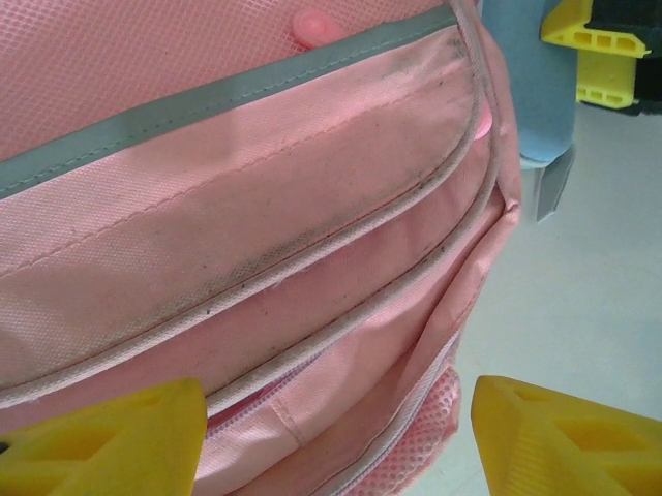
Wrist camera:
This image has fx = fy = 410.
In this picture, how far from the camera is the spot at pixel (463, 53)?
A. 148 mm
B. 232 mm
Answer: A. 148 mm
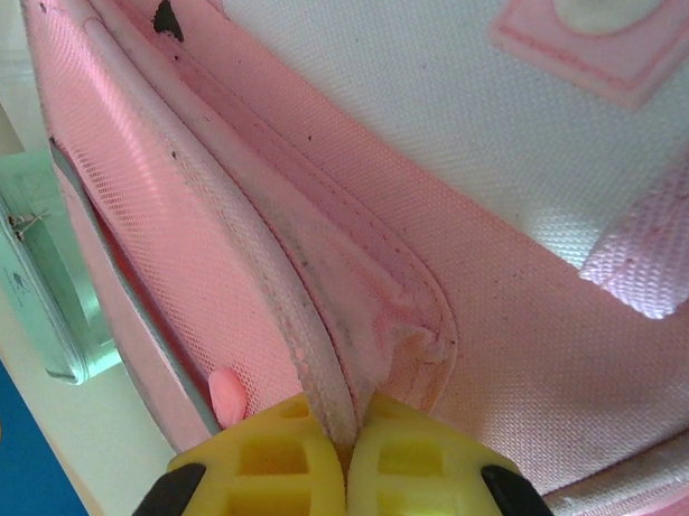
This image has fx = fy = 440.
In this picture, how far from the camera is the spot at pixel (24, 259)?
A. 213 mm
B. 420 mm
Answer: B. 420 mm
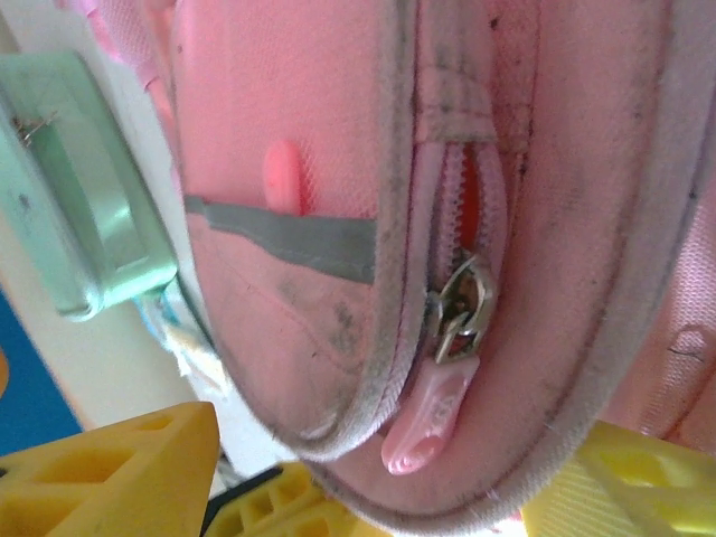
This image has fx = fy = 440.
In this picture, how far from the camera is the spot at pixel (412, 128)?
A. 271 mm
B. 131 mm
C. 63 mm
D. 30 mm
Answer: C. 63 mm
